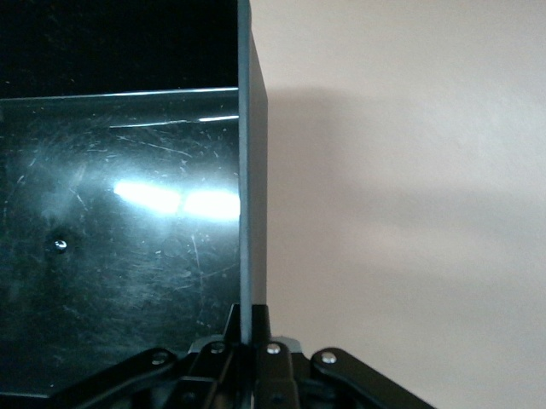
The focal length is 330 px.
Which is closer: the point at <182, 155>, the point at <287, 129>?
In the depth comparison of the point at <182, 155> and the point at <287, 129>, the closer one is the point at <182, 155>.
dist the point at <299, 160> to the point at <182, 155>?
The straight-line distance between the point at <299, 160> and the point at <182, 155> is 100 millimeters.
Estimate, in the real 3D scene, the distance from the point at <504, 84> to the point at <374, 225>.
The estimated distance from the point at <374, 225> to the point at <504, 84> is 149 millimeters.
